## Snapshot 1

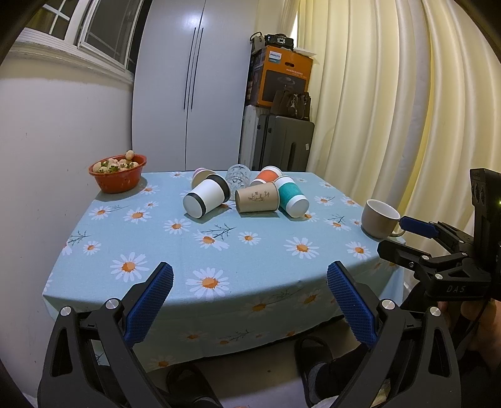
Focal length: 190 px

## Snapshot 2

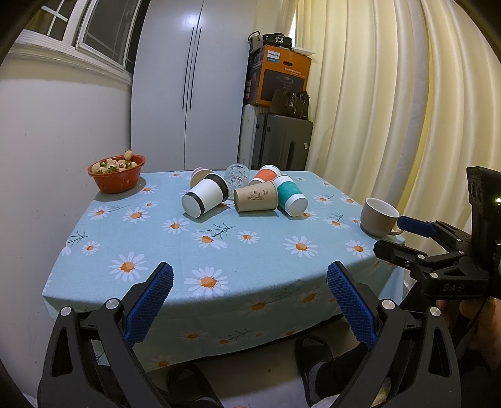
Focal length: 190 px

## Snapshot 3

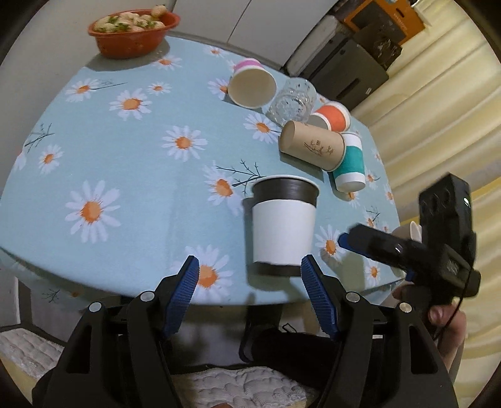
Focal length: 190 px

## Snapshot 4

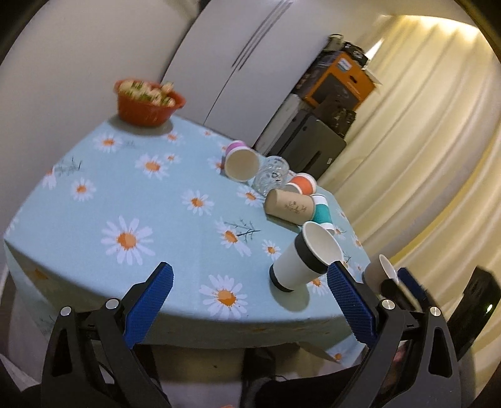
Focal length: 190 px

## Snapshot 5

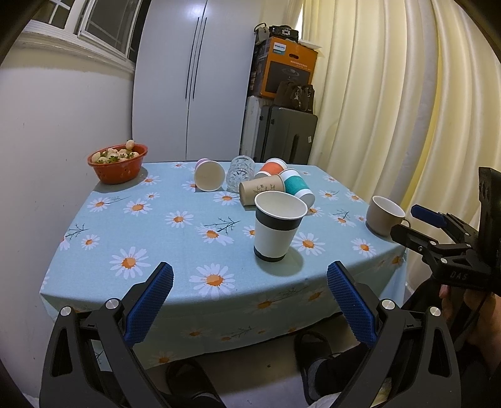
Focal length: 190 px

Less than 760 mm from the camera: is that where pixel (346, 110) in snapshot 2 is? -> No.
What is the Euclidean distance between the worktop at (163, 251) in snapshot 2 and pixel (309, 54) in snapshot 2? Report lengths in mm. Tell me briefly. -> It comes to 1762 mm.
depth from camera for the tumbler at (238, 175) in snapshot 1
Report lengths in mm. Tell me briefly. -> The camera is 474 mm from the tumbler at (238, 175) in snapshot 1.
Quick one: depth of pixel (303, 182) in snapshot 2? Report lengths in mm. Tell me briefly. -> 673 mm.
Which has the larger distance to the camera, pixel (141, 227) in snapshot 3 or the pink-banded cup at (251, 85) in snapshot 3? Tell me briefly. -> The pink-banded cup at (251, 85) in snapshot 3.
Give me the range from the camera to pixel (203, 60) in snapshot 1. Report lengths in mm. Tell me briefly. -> 1257 mm or so.
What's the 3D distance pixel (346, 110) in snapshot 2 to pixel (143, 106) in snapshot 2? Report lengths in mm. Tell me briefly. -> ~1595 mm
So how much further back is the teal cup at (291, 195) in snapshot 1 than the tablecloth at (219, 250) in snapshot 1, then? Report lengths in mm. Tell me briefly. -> 114 mm behind.
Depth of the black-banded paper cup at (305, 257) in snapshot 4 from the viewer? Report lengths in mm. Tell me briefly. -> 220 mm, roughly.
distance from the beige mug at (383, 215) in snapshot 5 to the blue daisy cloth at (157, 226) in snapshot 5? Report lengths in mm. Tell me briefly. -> Around 476 mm, point to point.
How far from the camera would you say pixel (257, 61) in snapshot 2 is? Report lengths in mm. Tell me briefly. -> It's roughly 1262 mm from the lens.
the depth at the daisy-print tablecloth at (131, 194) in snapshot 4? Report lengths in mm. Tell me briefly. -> The camera is 232 mm from the daisy-print tablecloth at (131, 194) in snapshot 4.
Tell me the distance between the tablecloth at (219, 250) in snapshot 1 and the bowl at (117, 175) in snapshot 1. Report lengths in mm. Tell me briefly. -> I'd say 330 mm.
